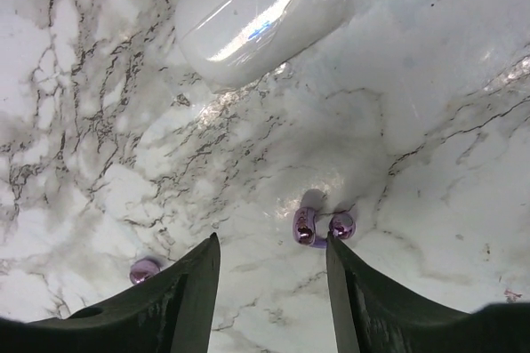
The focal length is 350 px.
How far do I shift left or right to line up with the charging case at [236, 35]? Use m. 0.011 metres to the left.
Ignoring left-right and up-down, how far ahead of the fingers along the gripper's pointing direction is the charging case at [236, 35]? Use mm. About 39 millimetres.
